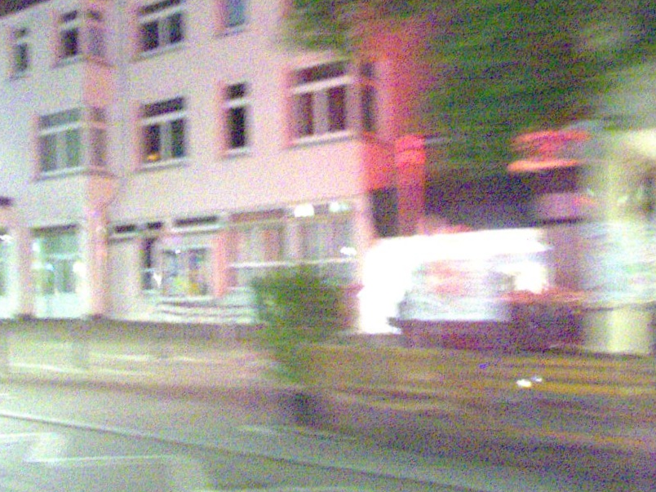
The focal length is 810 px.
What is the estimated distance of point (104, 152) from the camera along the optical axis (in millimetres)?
28509

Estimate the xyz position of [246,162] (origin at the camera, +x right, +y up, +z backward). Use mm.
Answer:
(-2545, 2471, -24987)

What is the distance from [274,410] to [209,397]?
156cm

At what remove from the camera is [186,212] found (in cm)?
2645

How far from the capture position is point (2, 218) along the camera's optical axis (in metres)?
29.3

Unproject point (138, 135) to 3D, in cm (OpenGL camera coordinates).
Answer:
(-665, 373, -2820)

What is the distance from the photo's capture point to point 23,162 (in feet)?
95.9

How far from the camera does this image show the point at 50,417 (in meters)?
9.65

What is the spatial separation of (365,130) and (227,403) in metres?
15.0

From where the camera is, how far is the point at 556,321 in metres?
11.5

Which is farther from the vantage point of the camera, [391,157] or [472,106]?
[391,157]

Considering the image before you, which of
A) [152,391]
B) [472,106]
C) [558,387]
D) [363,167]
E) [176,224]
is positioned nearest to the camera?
[558,387]

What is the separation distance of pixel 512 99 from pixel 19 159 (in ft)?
85.9

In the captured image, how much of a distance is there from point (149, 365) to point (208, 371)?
80.1 inches

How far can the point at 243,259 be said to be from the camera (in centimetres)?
2587

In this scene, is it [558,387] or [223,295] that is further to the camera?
[223,295]

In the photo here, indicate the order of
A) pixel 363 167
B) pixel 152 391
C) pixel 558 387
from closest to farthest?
pixel 558 387
pixel 152 391
pixel 363 167

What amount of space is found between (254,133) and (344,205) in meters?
3.78

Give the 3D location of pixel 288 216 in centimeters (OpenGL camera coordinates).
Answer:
(-122, 86, -2449)

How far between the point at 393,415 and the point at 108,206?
2109 centimetres

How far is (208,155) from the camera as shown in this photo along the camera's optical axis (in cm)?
2594

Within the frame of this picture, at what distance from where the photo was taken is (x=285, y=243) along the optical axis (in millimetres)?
25120

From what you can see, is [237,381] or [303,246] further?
[303,246]
